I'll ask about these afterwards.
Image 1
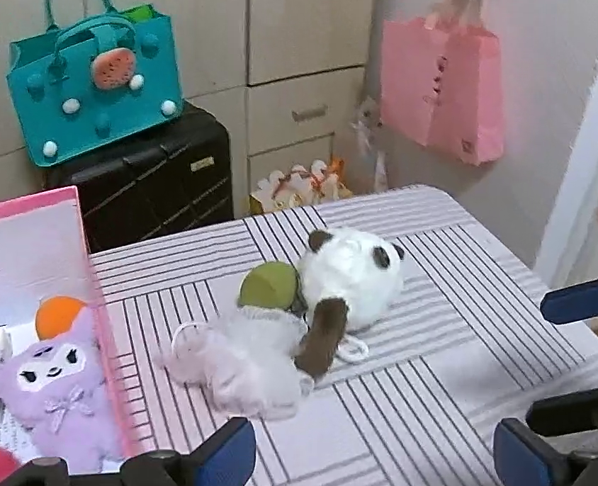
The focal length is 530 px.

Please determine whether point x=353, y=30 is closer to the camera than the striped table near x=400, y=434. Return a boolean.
False

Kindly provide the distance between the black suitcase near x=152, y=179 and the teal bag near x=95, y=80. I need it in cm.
The teal bag near x=95, y=80 lies at a distance from the black suitcase near x=152, y=179 of about 21.0 cm.

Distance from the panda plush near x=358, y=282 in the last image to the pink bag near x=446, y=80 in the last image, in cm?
Going straight from the pink bag near x=446, y=80 in the last image to the panda plush near x=358, y=282 in the last image covers 76.9 cm.

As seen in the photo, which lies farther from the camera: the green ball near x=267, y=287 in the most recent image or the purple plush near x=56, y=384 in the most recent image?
Of the green ball near x=267, y=287 in the most recent image and the purple plush near x=56, y=384 in the most recent image, the camera is farther from the green ball.

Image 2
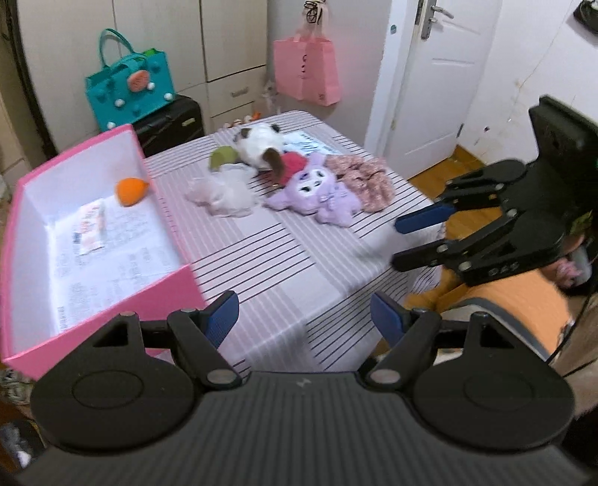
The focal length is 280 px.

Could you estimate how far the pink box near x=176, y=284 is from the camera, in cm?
The pink box near x=176, y=284 sits 18.3 cm from the camera.

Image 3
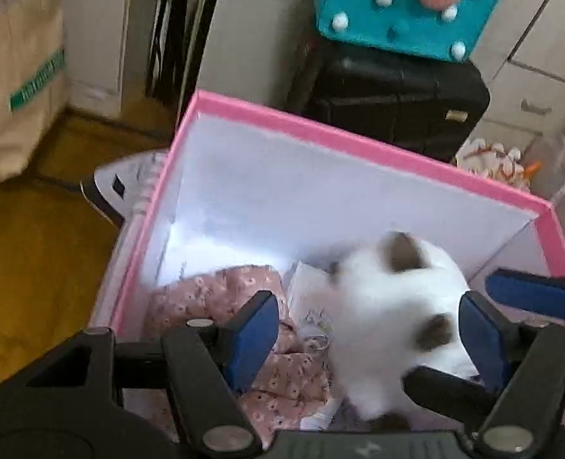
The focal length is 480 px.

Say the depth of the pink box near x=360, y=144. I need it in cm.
Measured from the camera, the pink box near x=360, y=144 is 21.9 cm away.

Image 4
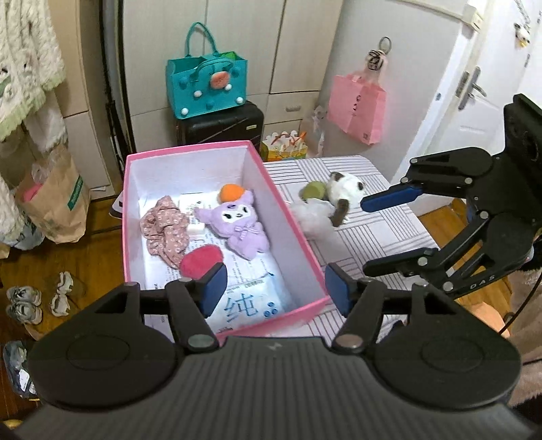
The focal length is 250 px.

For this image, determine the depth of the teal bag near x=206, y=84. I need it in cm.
From the viewpoint of this photo, the teal bag near x=206, y=84 is 78.8 cm away.

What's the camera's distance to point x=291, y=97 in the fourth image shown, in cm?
The z-distance from the camera to point x=291, y=97 in the fourth image shown is 125.0 cm.

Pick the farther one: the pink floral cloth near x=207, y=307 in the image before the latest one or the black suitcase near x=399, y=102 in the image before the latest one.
Of the pink floral cloth near x=207, y=307 in the image before the latest one and the black suitcase near x=399, y=102 in the image before the latest one, the more distant from the viewpoint is the black suitcase.

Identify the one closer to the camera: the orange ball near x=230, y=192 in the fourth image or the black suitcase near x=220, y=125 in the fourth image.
Checking the orange ball near x=230, y=192 in the fourth image against the black suitcase near x=220, y=125 in the fourth image, the one with less depth is the orange ball.

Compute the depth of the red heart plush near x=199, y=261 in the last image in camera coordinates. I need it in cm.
The red heart plush near x=199, y=261 in the last image appears at a camera distance of 31.7 cm.

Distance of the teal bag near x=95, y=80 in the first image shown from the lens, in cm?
The distance from the camera to the teal bag near x=95, y=80 in the first image shown is 77.4 cm.

